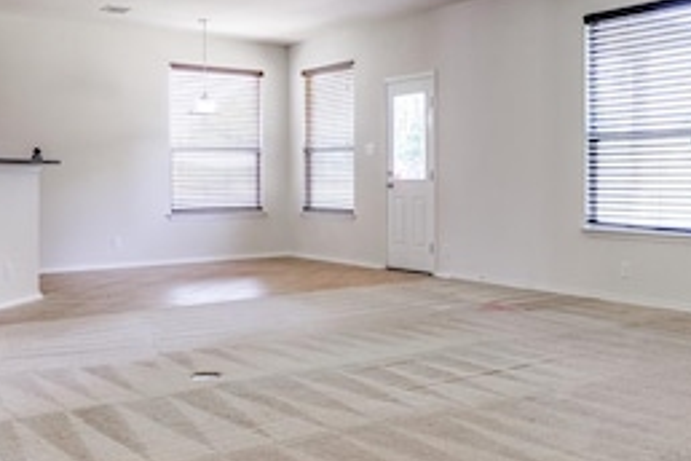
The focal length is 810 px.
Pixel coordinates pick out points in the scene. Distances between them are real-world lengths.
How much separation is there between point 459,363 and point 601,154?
300cm

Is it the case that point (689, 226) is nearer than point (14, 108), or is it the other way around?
point (689, 226)

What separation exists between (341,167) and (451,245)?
7.73 ft

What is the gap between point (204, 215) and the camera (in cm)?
1069

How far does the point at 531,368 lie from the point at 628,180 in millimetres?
2752

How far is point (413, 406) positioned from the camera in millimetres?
3723

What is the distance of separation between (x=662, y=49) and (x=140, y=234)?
21.7 ft

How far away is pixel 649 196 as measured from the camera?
6273 mm

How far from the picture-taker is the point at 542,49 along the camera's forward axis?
7151mm

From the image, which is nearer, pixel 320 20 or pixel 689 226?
pixel 689 226

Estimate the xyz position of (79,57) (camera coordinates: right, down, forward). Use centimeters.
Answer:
(-298, -200, 975)

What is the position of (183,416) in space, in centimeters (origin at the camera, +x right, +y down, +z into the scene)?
(-67, 79, 372)

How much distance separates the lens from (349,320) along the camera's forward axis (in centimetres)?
600

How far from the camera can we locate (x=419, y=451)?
3119 millimetres

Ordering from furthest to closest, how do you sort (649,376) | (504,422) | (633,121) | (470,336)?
(633,121) → (470,336) → (649,376) → (504,422)

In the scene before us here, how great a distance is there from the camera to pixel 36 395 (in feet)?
13.8

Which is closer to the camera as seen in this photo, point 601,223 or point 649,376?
point 649,376

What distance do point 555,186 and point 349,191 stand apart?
348 centimetres

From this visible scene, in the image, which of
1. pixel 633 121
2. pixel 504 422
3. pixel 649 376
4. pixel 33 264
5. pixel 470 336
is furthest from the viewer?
pixel 33 264

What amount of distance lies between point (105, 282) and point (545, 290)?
14.5ft

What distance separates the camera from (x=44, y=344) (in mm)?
5461

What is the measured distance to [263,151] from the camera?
1101 centimetres

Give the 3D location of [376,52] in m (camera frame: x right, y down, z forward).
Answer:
(0.39, -2.08, 9.34)
